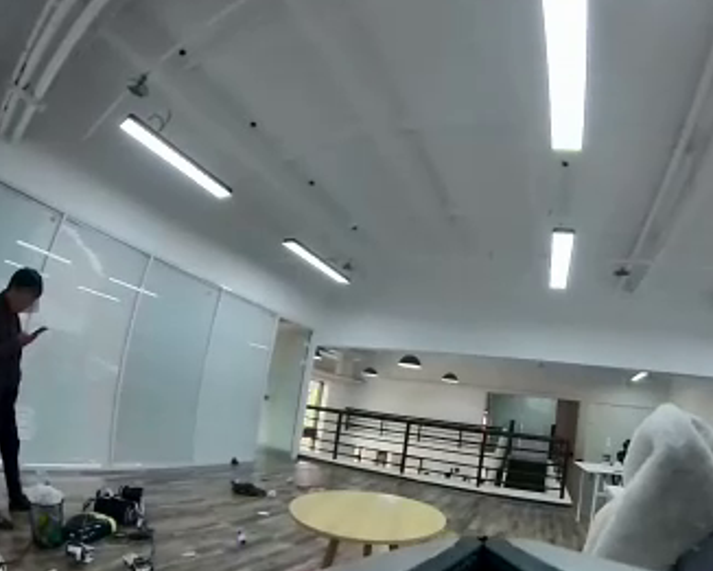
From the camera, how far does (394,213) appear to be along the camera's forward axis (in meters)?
4.561

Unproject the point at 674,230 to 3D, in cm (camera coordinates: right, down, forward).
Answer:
(328.5, -86.7, 261.4)

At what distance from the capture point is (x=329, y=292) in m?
6.456

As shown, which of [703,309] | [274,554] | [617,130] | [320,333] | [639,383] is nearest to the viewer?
[274,554]

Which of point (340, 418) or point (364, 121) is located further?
point (340, 418)

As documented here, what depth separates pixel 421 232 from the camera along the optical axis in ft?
15.722

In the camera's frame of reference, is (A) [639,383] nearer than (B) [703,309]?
No

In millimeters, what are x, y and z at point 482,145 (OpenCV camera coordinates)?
(1105, -1398, 3083)

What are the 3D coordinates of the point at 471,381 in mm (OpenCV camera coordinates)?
(1876, 1579, 5174)

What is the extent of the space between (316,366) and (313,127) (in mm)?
4437

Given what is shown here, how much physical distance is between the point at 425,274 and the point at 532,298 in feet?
6.003

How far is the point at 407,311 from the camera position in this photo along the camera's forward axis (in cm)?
551.7

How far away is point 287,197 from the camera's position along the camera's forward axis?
4.397 m

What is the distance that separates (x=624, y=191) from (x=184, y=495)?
5211 millimetres

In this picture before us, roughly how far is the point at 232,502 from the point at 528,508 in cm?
343.4

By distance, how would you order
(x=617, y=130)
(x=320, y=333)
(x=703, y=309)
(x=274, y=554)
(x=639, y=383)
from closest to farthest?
(x=274, y=554)
(x=617, y=130)
(x=703, y=309)
(x=639, y=383)
(x=320, y=333)

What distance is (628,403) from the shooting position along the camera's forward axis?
12.465 feet

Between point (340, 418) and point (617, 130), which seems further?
point (340, 418)

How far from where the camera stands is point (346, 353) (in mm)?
6577

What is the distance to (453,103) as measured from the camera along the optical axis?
2.805 metres

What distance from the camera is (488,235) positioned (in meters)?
4.280

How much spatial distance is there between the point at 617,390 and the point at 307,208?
536.5 cm

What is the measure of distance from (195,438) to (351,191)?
11.947 ft
